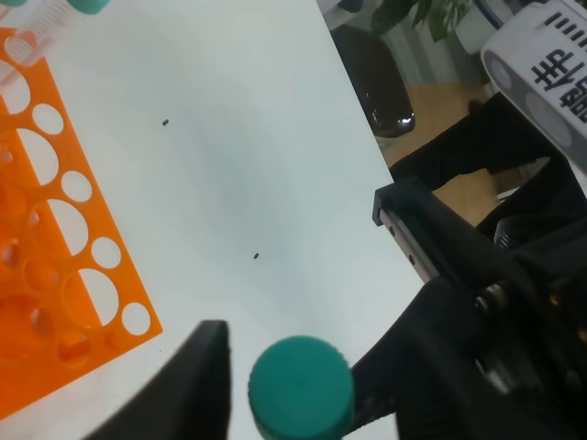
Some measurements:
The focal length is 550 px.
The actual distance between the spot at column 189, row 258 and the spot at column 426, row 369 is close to 26.2cm.
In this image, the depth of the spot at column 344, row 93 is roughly 53.1cm.
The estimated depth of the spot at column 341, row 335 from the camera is 42.1cm.
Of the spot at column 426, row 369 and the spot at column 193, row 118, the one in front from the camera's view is the spot at column 426, row 369.
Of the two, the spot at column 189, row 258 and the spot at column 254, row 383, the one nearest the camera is the spot at column 254, row 383.
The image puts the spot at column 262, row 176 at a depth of 41.2cm.
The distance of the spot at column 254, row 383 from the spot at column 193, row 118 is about 30.3cm.
